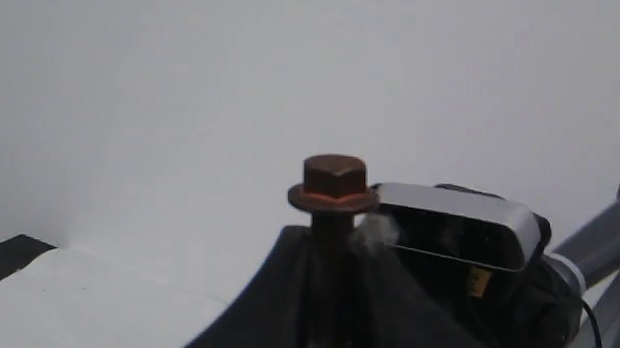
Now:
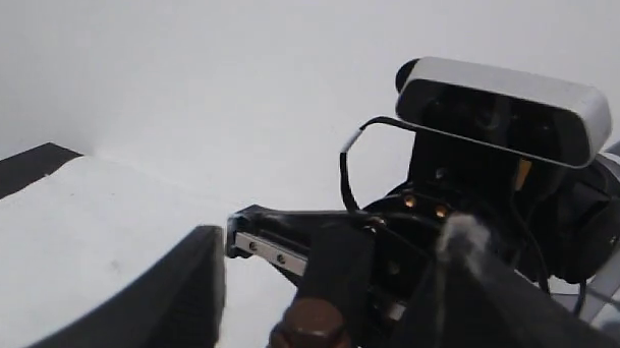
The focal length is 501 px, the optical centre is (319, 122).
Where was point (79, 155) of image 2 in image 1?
[53, 247]
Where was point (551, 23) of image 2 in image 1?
[504, 127]
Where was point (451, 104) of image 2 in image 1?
[409, 226]
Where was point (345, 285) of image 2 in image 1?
moved
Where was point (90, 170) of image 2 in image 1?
[64, 264]
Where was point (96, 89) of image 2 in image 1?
[75, 182]
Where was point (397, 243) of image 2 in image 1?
moved
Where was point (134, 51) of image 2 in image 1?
[117, 146]
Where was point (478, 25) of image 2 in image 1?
[440, 127]
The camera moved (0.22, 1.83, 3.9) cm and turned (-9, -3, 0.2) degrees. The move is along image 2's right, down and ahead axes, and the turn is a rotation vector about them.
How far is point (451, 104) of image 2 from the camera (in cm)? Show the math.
Same point in image 1: (409, 226)
Lens distortion: small
Corrected for the turn = (409, 226) rotated by (9, 3, -0.2) degrees = (435, 146)
Shift in y = 146 − 104 = 42 px
Pixels from centre = 146 − 122 = 24 px
Depth = (focal length × move down − pixels from centre × move ahead) ÷ shift = (501 × 1.83 − 24 × 3.9) ÷ 42 = (916.83 − 93.6) ÷ 42 = 823.23 ÷ 42 = 19.6 cm
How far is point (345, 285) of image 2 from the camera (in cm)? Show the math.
Same point in image 1: it moved, so can't triangulate
Depth by eye ≈ 16.1 cm
